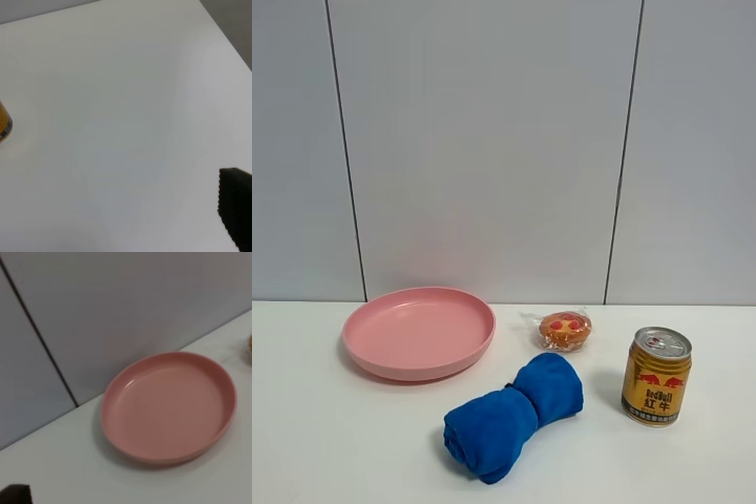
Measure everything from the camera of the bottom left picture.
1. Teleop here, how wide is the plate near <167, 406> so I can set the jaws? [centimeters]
19.5 cm
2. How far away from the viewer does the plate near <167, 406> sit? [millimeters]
574 mm
